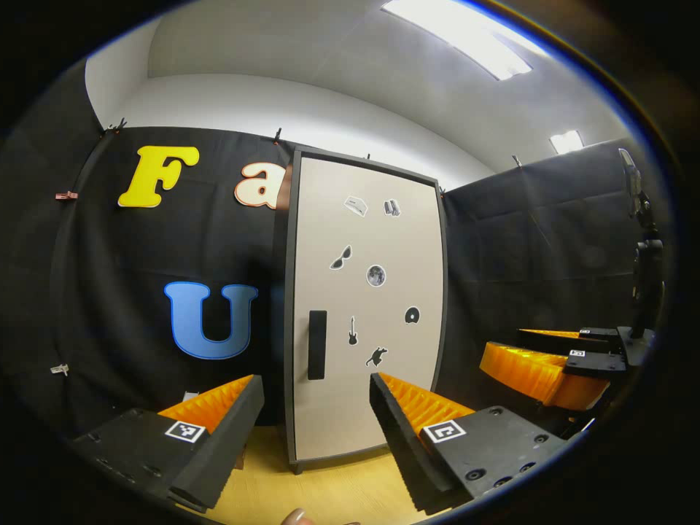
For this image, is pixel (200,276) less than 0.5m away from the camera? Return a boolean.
False
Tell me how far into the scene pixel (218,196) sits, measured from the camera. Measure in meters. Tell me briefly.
0.717m.
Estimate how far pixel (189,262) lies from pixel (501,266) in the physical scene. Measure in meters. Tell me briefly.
It comes to 1.285m.
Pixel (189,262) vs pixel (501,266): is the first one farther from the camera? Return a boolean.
False
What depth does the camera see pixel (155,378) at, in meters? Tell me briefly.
It's about 0.501m away.
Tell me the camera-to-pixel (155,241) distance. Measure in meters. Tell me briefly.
The depth is 0.580m.
